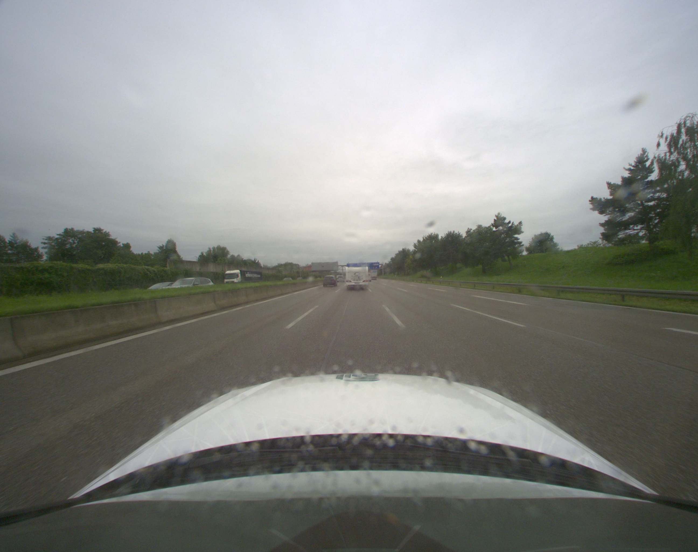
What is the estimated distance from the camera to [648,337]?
6.17m

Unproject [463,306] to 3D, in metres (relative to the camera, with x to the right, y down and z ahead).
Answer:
(5.27, 1.53, 12.55)

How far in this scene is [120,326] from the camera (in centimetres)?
723

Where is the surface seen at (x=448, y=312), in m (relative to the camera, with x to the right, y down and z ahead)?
(3.87, 1.53, 10.70)

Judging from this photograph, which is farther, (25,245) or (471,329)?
(25,245)

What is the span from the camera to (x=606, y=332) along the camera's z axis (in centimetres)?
675

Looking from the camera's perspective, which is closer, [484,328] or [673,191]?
[484,328]

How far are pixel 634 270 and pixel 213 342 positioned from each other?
33229 millimetres

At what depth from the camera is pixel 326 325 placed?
26.4ft

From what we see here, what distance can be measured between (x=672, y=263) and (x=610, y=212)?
7425 millimetres

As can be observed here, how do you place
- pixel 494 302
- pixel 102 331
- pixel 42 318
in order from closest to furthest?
pixel 42 318, pixel 102 331, pixel 494 302

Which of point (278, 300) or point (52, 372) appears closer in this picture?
point (52, 372)

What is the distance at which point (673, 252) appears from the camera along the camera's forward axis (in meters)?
23.5

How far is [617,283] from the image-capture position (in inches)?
736

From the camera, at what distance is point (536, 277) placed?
29183mm

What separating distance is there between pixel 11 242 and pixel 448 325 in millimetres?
65296

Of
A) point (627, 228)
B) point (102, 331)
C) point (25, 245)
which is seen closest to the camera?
point (102, 331)

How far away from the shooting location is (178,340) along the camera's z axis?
255 inches

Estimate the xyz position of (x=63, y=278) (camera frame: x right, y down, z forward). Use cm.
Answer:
(-3481, 45, 3136)

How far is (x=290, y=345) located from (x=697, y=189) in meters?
28.2

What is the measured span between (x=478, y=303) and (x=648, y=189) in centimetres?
2547

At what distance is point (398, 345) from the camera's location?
564 centimetres

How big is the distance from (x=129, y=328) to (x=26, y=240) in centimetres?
5978
